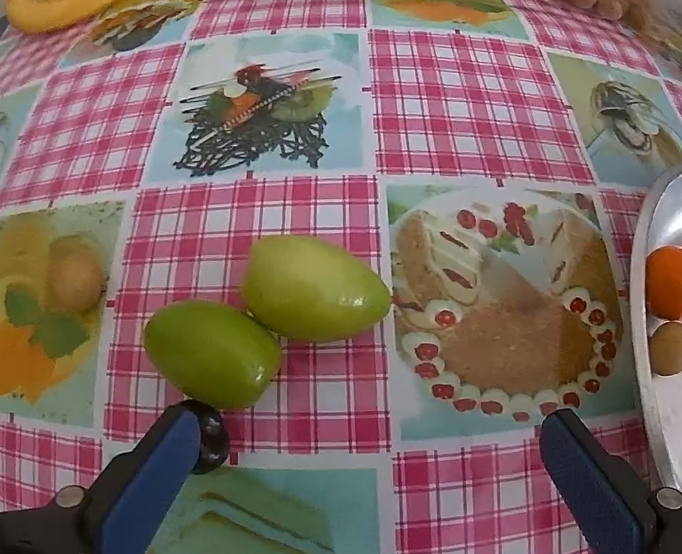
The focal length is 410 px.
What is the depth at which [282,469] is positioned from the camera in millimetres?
143

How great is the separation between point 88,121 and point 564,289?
0.949 feet

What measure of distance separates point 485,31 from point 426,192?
155 mm

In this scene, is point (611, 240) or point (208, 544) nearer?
point (208, 544)

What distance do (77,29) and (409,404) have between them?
403 millimetres

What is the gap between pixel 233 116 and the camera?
0.688 feet

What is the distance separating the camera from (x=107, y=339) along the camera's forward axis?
16.3 cm

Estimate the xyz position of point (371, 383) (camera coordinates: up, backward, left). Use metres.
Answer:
(-0.041, -0.156, -0.012)

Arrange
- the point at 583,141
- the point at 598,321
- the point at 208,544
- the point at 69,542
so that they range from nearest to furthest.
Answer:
the point at 69,542, the point at 208,544, the point at 598,321, the point at 583,141

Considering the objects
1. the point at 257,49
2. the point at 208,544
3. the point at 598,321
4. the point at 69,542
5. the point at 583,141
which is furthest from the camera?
the point at 257,49

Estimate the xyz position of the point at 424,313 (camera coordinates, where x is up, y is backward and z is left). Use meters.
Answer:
(-0.015, -0.167, -0.035)

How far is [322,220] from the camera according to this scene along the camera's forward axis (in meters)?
0.18

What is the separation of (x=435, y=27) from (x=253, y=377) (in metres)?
0.25

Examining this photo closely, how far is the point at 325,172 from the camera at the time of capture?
0.19m

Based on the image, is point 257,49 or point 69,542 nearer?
point 69,542

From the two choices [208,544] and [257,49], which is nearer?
[208,544]

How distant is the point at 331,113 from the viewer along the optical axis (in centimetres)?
20.8

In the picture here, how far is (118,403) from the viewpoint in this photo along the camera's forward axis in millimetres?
152

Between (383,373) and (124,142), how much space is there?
0.19 meters

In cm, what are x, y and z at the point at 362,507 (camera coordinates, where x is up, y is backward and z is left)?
(-8.6, -13.7, -0.7)

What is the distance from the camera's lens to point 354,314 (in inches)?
5.53

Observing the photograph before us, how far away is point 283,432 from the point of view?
0.15 m

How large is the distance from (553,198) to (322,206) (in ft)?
0.38
